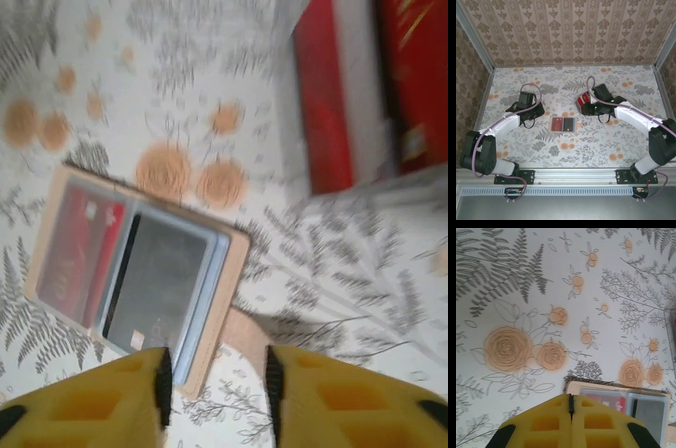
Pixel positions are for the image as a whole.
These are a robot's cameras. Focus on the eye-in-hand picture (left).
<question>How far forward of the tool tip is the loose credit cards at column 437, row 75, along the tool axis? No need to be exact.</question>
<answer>roughly 2 inches</answer>
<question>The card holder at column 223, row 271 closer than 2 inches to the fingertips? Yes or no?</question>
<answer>no</answer>
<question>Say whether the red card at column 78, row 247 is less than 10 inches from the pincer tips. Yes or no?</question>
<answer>yes</answer>
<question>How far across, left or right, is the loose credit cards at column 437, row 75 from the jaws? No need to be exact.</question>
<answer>3 inches right</answer>
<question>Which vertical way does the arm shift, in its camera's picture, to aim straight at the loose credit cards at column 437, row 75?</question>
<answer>up</answer>
